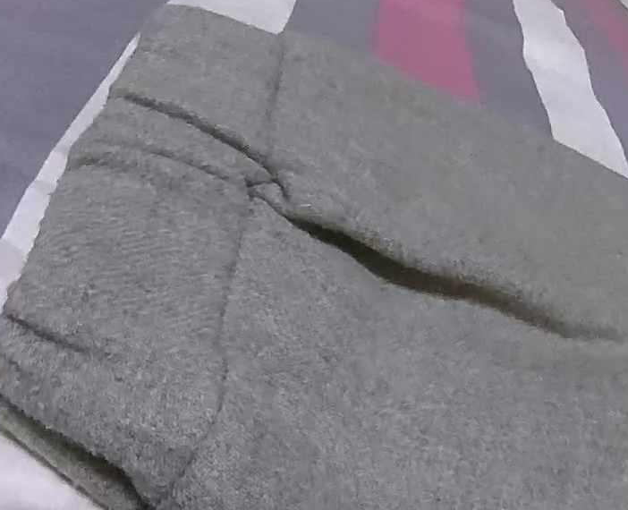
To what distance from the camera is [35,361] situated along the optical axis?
0.407 ft

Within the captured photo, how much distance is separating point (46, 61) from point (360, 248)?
132mm

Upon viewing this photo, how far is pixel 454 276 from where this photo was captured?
18.0 centimetres

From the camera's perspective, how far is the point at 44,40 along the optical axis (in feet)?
0.737

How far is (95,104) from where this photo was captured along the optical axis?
0.684 ft

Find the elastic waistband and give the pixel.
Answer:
(123, 253)

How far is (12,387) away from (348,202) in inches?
3.86

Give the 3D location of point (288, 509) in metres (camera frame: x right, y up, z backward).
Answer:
(-0.005, -0.048, -0.119)

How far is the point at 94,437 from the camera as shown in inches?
4.65

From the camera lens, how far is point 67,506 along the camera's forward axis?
0.387 feet

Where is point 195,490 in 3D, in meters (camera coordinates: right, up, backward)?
(-0.022, -0.042, -0.115)

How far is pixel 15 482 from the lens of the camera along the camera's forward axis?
0.119m

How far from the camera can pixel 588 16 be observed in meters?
0.554

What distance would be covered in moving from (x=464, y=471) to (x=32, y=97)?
0.563 feet

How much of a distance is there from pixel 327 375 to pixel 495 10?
1.238 ft
